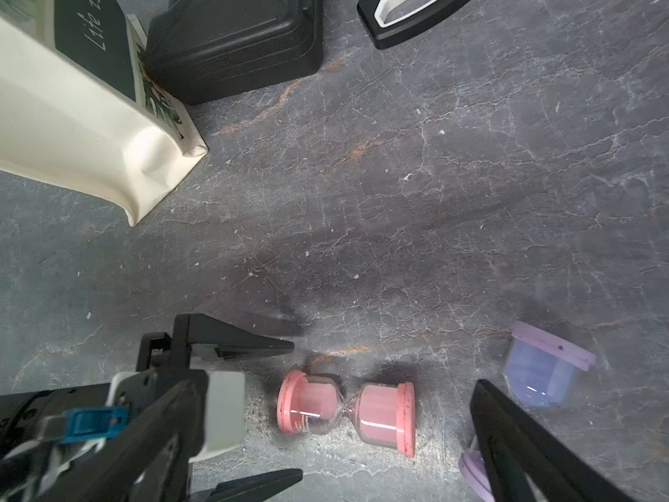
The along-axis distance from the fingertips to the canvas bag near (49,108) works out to 20 cm.
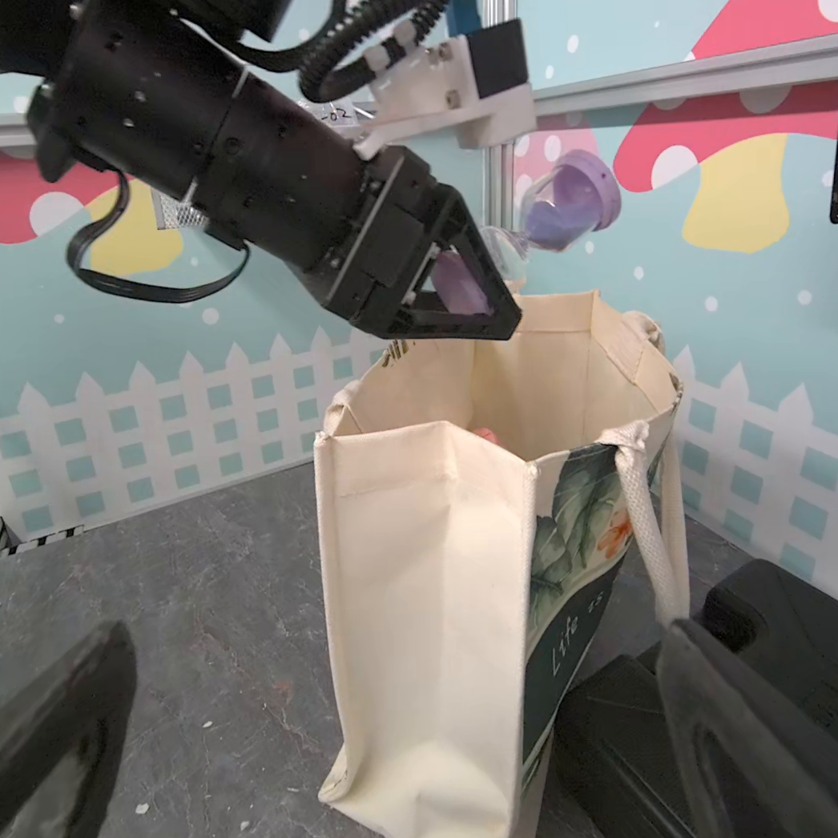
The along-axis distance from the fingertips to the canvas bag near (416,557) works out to 15 cm.
